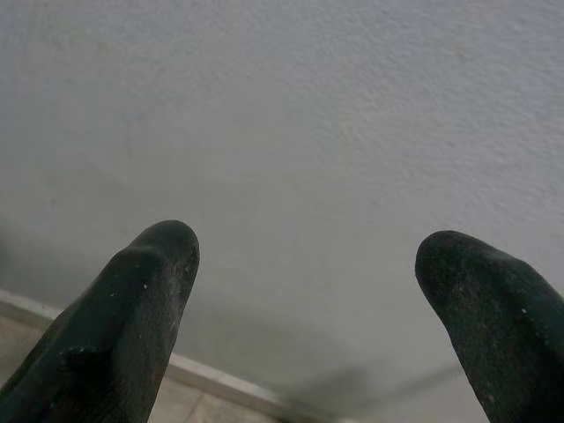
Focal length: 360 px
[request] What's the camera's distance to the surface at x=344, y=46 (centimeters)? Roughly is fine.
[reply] roughly 20 cm
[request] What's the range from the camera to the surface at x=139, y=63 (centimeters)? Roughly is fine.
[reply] roughly 23 cm
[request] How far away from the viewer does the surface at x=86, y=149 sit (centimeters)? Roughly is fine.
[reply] roughly 30 cm
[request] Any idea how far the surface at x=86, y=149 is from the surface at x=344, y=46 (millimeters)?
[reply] roughly 229 mm
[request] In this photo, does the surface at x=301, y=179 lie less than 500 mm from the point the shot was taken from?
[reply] yes
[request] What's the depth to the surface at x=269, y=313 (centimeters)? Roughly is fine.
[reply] roughly 42 cm
